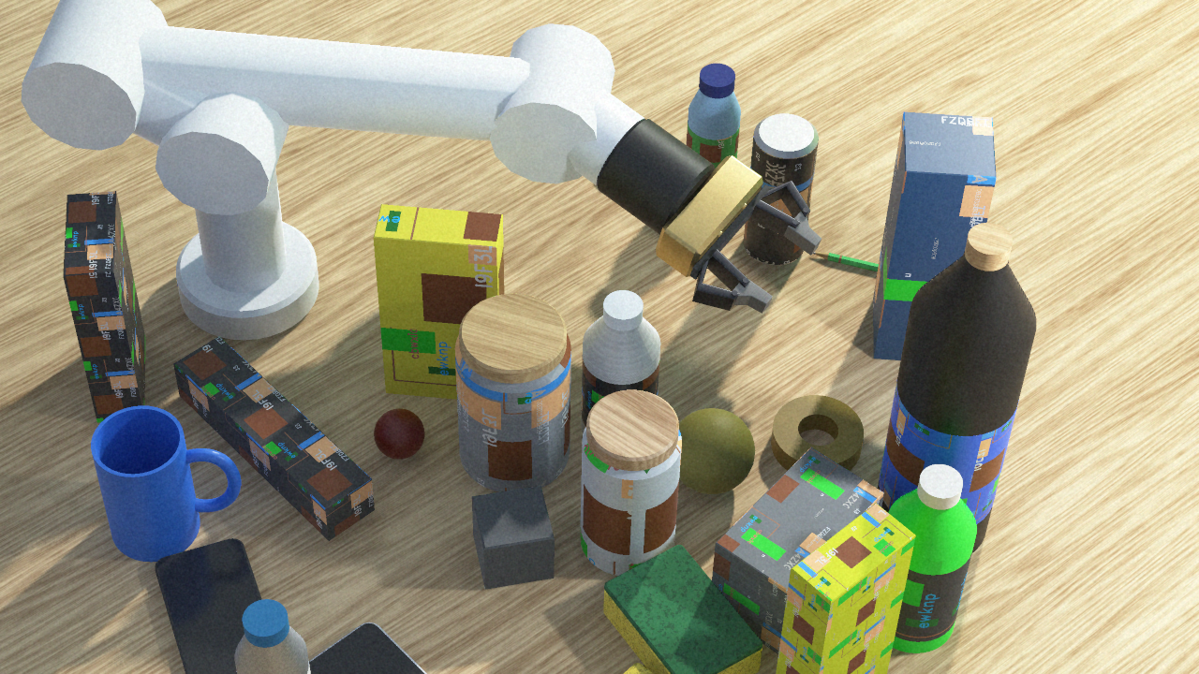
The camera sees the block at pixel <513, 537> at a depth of 164 cm.
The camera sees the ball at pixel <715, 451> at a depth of 169 cm.
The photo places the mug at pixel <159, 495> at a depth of 163 cm.
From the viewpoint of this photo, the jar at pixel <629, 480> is 159 cm away.
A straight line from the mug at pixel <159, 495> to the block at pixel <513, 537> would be 26 cm long.
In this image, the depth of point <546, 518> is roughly 166 cm.
